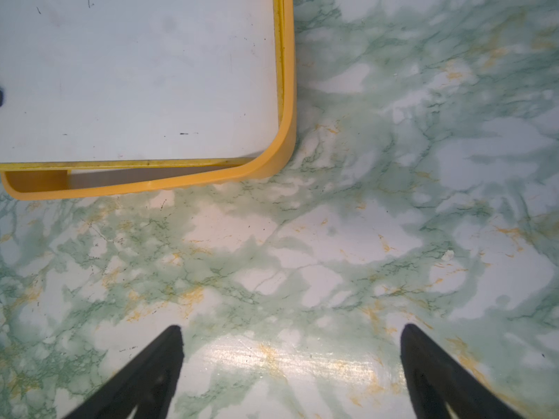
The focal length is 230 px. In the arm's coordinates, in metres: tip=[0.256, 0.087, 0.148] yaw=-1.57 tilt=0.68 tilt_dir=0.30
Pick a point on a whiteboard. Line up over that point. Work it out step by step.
Whiteboard: pixel (133, 79)
Where the gripper would land: (317, 289)
Error right in the picture ≈ -0.134 m
Error up in the picture ≈ 0.158 m
Picture right, in the arm's axes = (cos(yaw), sin(yaw)) = (cos(-1.57), sin(-1.57)) = (0.001, -1.000)
Picture up, in the arm's axes = (-sin(yaw), cos(yaw)) = (1.000, 0.001)
Move = error right × picture right + error up × picture up = -0.134 × (0.001, -1.000) + 0.158 × (1.000, 0.001) = (0.158, 0.134) m
New position = tip + move = (0.256, 0.087) + (0.158, 0.134) = (0.414, 0.221) m
Distance to move = √(0.158² + 0.134²) = 0.207 m
Already lined up (within 0.02 m)? 0.207 ≥ 0.02, so no
